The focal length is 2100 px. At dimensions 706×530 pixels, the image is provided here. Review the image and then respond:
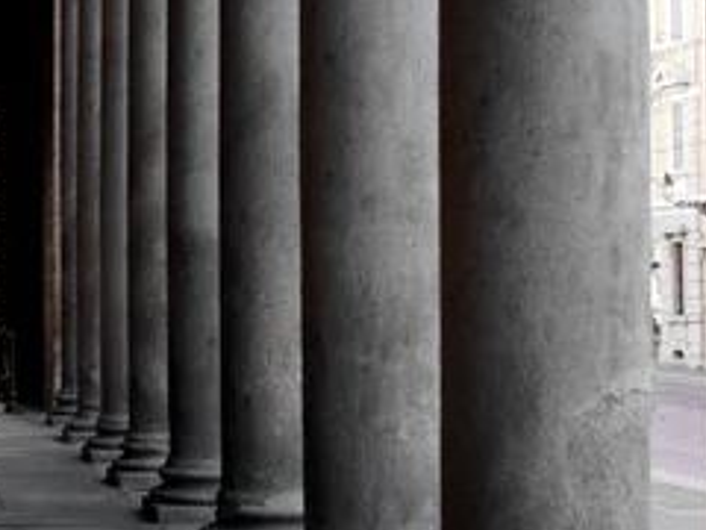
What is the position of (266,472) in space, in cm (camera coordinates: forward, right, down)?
(1072, -44, 105)

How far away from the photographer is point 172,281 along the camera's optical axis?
13.1m

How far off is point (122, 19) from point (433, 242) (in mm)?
9382

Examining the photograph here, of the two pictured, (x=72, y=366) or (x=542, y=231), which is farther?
(x=72, y=366)

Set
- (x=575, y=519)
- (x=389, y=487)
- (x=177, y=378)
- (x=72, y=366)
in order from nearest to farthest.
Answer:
(x=575, y=519) → (x=389, y=487) → (x=177, y=378) → (x=72, y=366)

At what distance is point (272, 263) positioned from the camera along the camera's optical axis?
10731 millimetres

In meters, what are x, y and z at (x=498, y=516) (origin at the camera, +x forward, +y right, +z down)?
(6.51, 0.44, 0.77)

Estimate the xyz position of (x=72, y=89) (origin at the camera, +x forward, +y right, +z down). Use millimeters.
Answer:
(21715, -2919, -1823)

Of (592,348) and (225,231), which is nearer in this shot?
(592,348)

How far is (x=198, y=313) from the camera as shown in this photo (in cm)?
1277

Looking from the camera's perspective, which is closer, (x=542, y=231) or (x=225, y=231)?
(x=542, y=231)

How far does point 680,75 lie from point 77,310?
31592 mm

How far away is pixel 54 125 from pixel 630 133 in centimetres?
1941

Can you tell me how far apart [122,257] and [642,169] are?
11.5m

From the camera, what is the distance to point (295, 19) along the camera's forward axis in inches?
431

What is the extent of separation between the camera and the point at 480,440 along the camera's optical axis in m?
6.57

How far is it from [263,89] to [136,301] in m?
4.94

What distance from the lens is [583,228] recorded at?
6.52 meters

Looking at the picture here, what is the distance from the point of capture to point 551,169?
651 centimetres

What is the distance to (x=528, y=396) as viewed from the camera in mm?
6486

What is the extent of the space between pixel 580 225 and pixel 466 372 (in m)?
0.58

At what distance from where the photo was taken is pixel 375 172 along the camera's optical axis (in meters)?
8.70

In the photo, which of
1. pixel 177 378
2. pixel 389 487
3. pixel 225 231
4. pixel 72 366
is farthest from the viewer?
pixel 72 366
